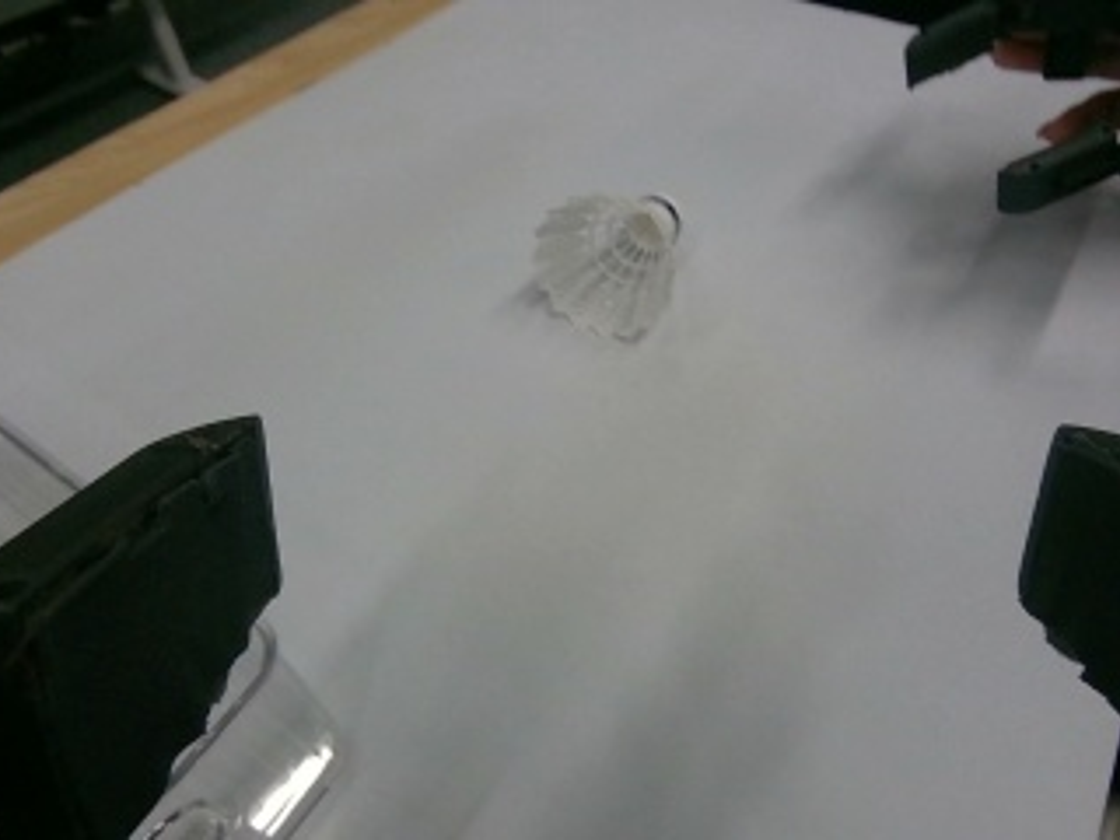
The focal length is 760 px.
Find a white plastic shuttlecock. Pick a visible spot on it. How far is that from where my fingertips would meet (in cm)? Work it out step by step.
Where the fingertips would meet: at (642, 471), depth ≈ 11.4 cm
White plastic shuttlecock: at (607, 236), depth ≈ 34.1 cm
Forward = object depth - fingertip depth = 34.1 - 11.4 = 22.7 cm
Right of the fingertips ≈ 0.3 cm
Down from the fingertips ≈ -9.0 cm
Distance = sqrt(forward^2 + right^2 + down^2) = sqrt(22.7^2 + 0.3^2 + (-9.0)^2) = 24.4 cm
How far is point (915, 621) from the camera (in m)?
0.251
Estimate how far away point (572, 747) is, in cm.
22.7
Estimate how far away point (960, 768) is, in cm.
22.2
